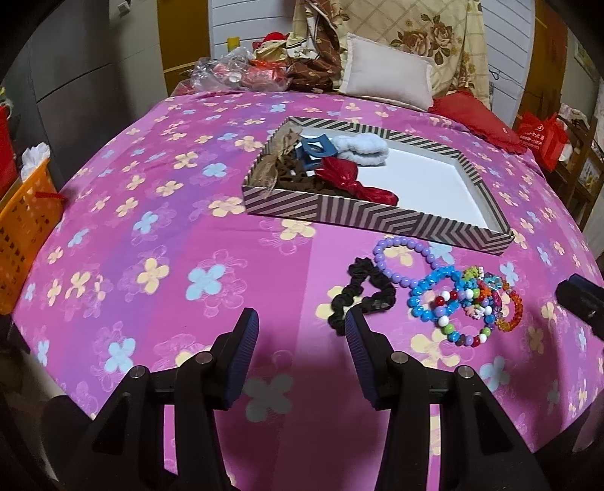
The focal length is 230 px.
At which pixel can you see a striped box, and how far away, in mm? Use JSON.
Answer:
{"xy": [377, 217], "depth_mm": 220}

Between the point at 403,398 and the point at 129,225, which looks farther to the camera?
the point at 129,225

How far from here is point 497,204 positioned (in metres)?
0.23

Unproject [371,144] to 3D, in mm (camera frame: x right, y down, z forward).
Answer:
(99, -157, 297)

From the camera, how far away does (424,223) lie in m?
0.21

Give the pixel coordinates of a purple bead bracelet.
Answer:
(404, 257)

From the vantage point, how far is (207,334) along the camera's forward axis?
0.548 ft

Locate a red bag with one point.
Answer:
(544, 136)

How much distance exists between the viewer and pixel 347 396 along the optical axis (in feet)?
0.46

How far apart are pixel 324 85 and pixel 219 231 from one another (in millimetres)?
849

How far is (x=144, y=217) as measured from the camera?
0.25m

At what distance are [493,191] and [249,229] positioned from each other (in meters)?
0.44

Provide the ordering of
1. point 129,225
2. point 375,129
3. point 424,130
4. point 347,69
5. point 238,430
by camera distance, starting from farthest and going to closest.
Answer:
point 347,69 → point 424,130 → point 375,129 → point 129,225 → point 238,430

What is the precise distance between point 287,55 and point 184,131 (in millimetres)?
667

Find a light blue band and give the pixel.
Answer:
(362, 150)

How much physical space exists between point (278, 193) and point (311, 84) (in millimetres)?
801

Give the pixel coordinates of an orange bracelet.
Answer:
[513,309]

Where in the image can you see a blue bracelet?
[430,291]

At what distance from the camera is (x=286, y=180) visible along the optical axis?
239 mm

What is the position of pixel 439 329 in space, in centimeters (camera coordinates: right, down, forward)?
(12.0, 6.6, 17.0)

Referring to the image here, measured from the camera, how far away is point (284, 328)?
6.82 inches

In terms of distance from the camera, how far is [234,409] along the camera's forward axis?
0.13 meters

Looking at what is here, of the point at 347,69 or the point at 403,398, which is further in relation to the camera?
the point at 347,69
